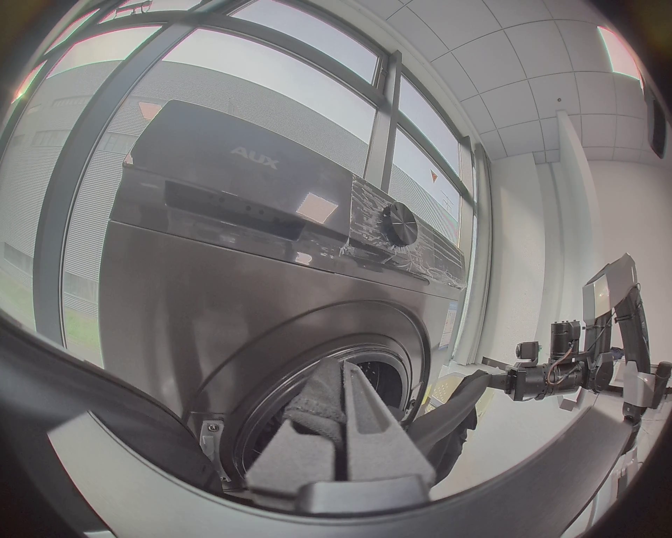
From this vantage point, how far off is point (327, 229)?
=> 173mm
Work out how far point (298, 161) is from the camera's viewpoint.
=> 162mm
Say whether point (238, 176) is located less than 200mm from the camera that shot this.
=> yes
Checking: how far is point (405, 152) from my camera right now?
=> 1241mm
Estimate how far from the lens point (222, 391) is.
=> 139mm
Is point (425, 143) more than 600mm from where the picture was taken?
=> yes
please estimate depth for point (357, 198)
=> 200mm
